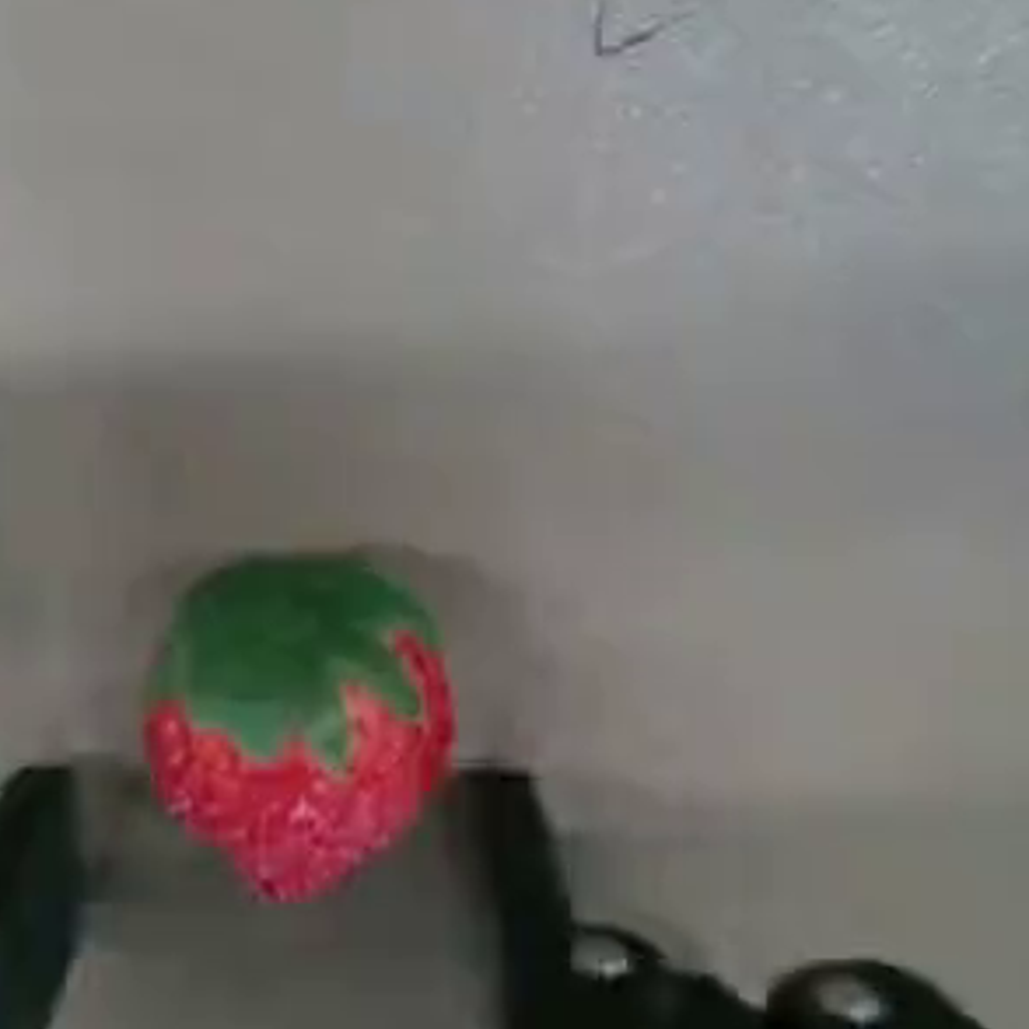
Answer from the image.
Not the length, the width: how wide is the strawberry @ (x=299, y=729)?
34 mm
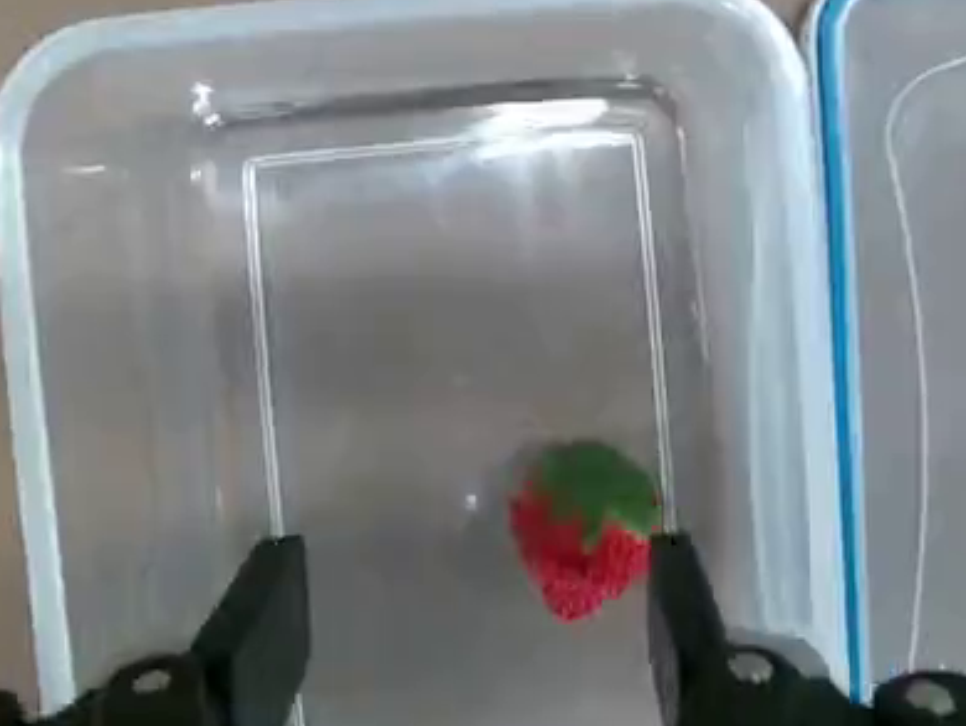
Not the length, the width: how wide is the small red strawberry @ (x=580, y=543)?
34 mm
